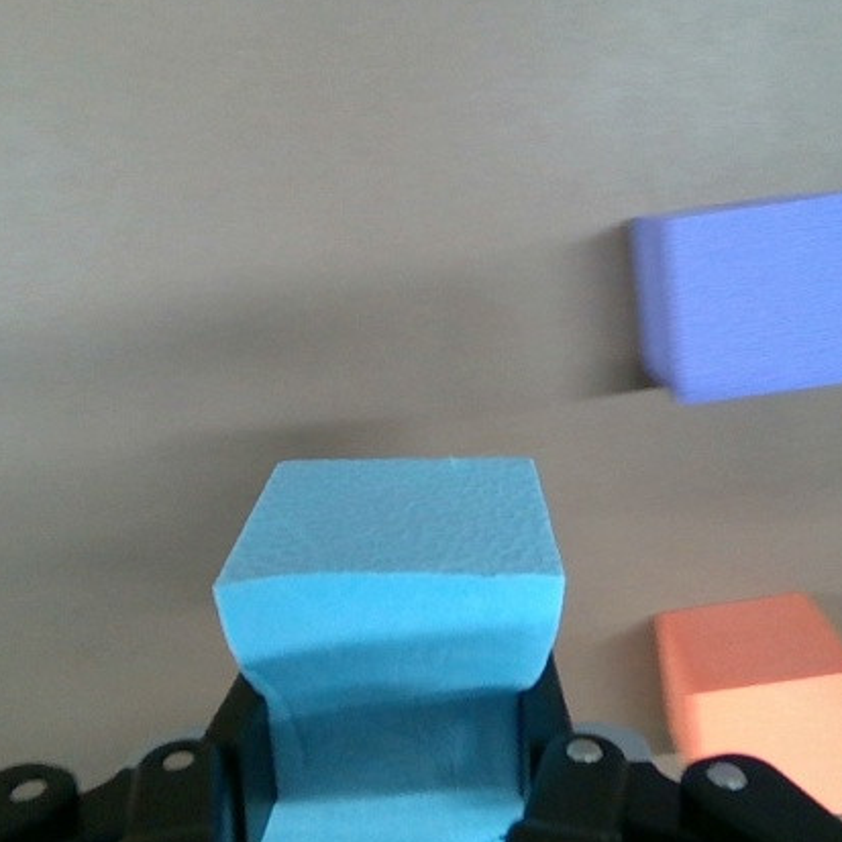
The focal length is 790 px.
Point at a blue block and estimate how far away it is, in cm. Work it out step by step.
Position in the image: (755, 292)
Endpoints: (746, 206), (768, 393)
Apparent size = sqrt((768 - 746)^2 + (393 - 206)^2) = 188 px
Physical size: about 6.0 cm
Distance from the camera = focal length * physical size / apparent size = 790 * 6.0 / 188 = 25.2 cm
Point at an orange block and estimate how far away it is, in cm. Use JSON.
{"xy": [763, 681], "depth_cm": 28.7}
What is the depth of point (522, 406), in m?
0.321
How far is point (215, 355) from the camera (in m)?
0.320
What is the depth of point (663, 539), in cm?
33.3
